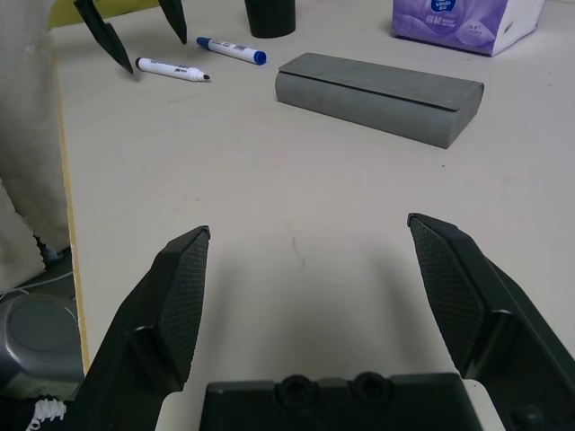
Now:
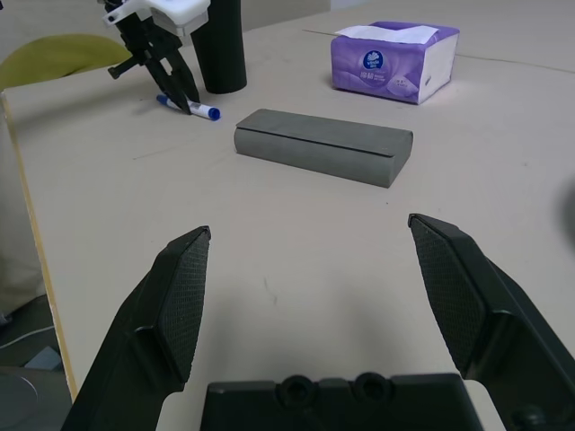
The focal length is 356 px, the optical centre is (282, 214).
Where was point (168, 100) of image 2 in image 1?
[209, 42]
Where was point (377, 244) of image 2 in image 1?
[428, 211]
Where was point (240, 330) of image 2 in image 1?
[262, 291]
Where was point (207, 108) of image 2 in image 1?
[252, 51]
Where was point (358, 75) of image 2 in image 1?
[422, 20]
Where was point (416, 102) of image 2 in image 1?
[490, 54]
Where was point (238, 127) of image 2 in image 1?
[280, 71]
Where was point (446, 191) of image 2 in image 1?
[517, 157]
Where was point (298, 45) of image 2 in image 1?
out of view
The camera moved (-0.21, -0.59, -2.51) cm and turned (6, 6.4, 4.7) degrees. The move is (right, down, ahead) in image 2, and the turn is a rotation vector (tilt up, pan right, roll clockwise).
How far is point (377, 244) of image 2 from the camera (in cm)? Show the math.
Same point in image 1: (428, 211)
Lens distortion: small
Without the rotation = (428, 211) rotated by (-6, -6.4, -4.7) degrees = (385, 238)
Disparity in x = 385 - 377 = 8 px, too small to triangulate
Depth ≈ 23.4 cm
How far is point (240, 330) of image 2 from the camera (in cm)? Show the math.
Same point in image 1: (262, 291)
Lens distortion: small
Without the rotation = (262, 291) rotated by (-6, -6.4, -4.7) degrees = (229, 335)
Disparity in x = 229 - 240 = -11 px
Pixels from centre = 229 - 282 = -53 px
Depth = (focal length · move right - pixels from centre · move ahead) / disparity = (356 · (-0.21) - (-53) · (-2.51)) / (-11) = (-74.76 - 133.03) / (-11) = -207.79 / (-11) = 18.9 cm
